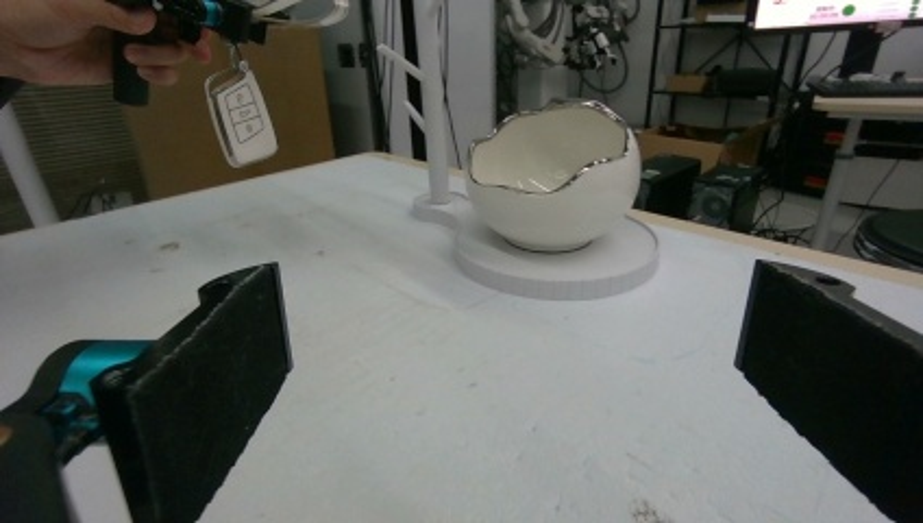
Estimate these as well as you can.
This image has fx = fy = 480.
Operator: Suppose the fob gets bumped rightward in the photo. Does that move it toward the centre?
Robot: Yes.
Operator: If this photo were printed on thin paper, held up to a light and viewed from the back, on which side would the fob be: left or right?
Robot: Right.
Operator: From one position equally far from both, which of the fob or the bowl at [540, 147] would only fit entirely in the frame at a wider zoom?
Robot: The bowl.
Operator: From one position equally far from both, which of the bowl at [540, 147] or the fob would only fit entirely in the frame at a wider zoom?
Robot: The bowl.
